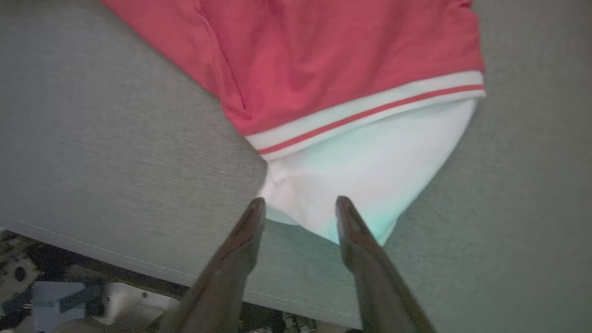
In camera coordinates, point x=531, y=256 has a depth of 18.4 centimeters.
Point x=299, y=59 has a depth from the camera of 16.0 centimeters.
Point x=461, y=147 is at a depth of 17.8 centimeters.
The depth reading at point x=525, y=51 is 17.1 centimeters.
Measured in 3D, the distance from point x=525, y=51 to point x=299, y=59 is 18.1 centimeters.
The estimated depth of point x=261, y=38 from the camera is 16.4 centimeters.
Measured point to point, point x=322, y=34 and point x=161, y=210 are 17.8 centimeters apart.
